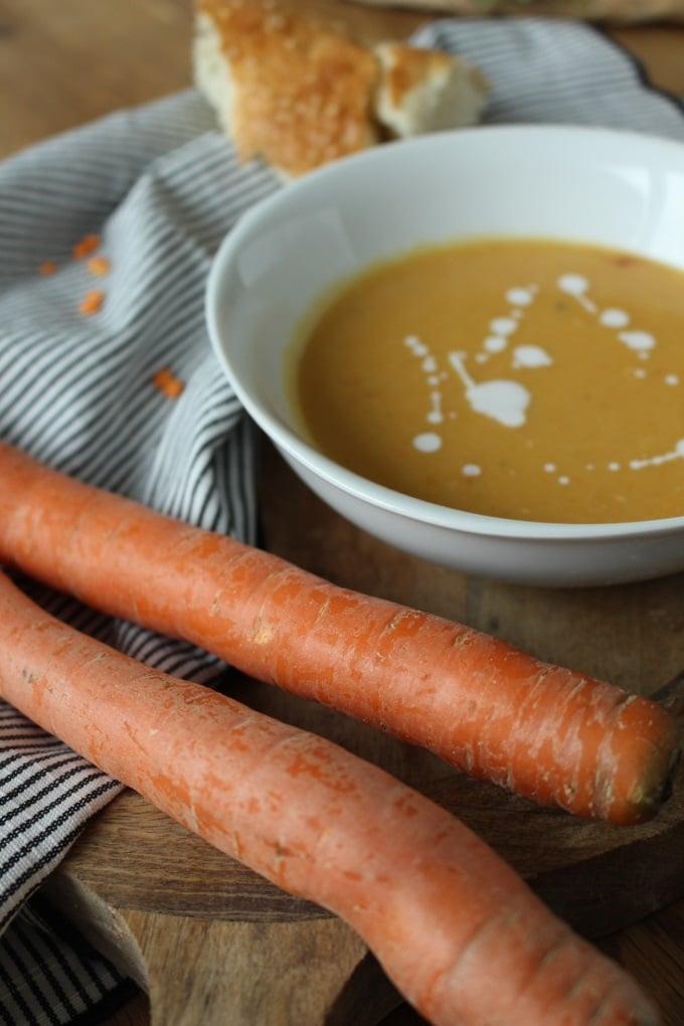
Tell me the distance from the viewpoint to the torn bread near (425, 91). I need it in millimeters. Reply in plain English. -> The torn bread near (425, 91) sits 758 mm from the camera.
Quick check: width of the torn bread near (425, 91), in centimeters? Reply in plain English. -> The physical width of the torn bread near (425, 91) comes out to 4.8 cm.
